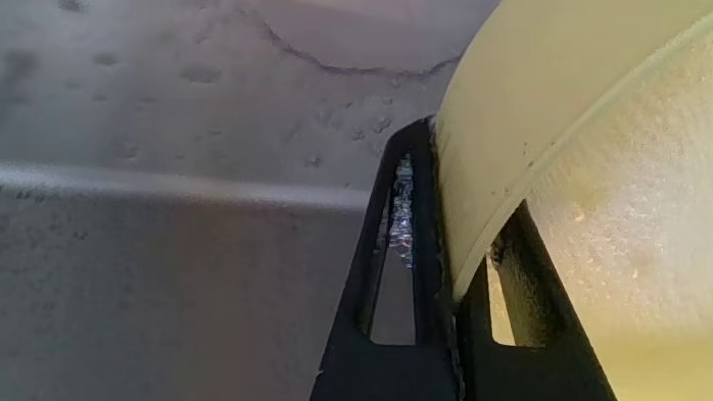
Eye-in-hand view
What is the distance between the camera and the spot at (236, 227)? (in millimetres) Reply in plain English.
The spot at (236, 227) has a depth from the camera of 371 mm.
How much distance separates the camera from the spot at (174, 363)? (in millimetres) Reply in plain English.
From where the picture was taken, the spot at (174, 363) is about 303 mm away.
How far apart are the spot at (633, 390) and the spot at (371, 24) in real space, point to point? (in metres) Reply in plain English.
A straight line from the spot at (633, 390) to the spot at (371, 24) would be 0.263 m long.
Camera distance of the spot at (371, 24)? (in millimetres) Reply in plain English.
The camera is separated from the spot at (371, 24) by 373 mm.
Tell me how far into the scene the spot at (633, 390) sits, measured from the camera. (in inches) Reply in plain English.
The spot at (633, 390) has a depth from the camera of 6.5 in.
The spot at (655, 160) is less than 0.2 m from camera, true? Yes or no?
yes
